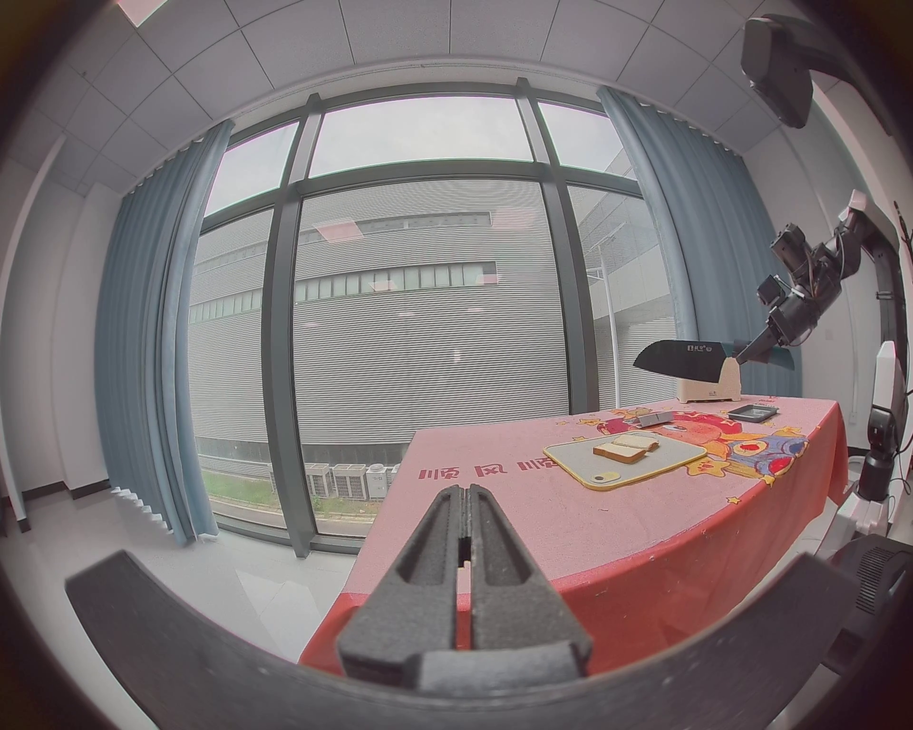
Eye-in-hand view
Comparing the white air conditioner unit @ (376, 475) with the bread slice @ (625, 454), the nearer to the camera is the bread slice.
